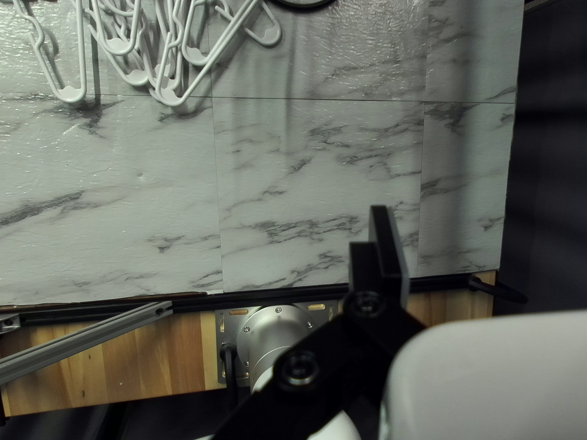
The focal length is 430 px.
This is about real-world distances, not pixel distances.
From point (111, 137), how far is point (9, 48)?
14.4 cm

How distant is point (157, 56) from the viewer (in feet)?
1.881

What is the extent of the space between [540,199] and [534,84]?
8.45 inches

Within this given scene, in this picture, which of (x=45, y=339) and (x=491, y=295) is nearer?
(x=45, y=339)

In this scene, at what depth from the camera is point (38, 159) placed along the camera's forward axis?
57.9cm

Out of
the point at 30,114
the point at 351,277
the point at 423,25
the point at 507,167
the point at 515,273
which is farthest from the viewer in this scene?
the point at 515,273

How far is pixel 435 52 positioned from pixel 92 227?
547 millimetres

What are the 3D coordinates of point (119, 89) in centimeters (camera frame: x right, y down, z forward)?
(-22.1, -16.7, 57.6)

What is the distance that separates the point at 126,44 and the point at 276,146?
225 millimetres

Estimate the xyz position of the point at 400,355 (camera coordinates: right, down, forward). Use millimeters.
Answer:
(19, 24, 74)

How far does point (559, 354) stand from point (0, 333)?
0.689 metres

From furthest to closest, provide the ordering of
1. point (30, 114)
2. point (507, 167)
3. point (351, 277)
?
1. point (507, 167)
2. point (30, 114)
3. point (351, 277)

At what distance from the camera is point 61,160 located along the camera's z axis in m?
0.583

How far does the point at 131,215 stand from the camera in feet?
2.007

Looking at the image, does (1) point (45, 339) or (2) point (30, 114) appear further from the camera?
(1) point (45, 339)

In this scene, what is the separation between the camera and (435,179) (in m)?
0.672

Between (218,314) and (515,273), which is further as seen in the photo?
(515,273)

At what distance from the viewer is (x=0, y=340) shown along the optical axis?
616 mm

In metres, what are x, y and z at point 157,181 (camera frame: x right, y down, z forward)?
(-0.184, -0.053, 0.608)

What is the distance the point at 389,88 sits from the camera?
2.072 ft

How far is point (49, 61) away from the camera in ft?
1.824

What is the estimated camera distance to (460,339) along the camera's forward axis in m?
0.071

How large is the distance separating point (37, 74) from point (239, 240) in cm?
32.4
